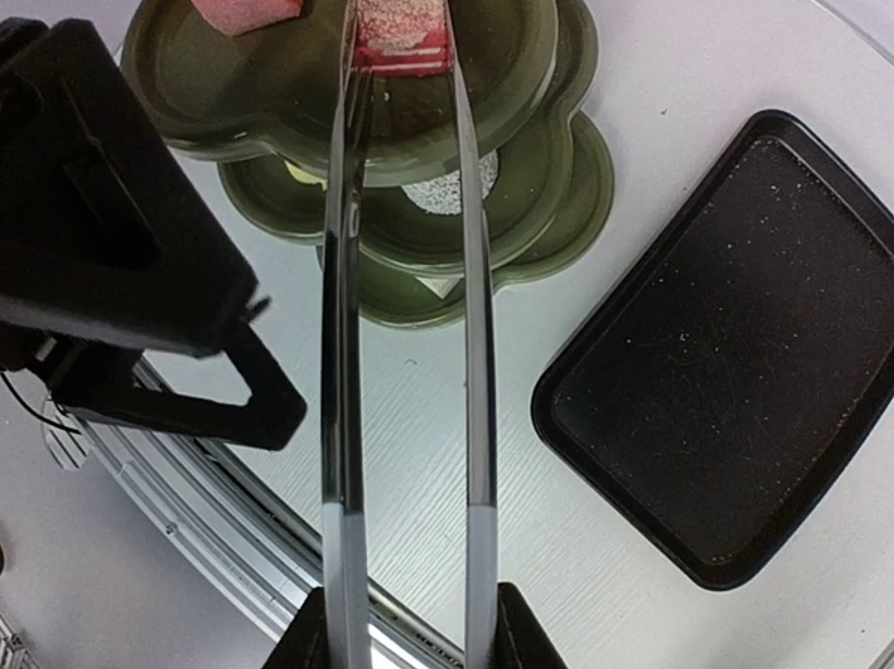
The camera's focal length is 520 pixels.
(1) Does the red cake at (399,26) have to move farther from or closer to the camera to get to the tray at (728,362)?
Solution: Farther
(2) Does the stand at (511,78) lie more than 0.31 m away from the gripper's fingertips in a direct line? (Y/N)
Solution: N
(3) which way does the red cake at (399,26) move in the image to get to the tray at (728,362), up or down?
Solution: Down
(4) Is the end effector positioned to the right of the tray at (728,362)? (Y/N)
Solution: N
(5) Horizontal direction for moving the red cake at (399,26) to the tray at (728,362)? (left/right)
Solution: Right
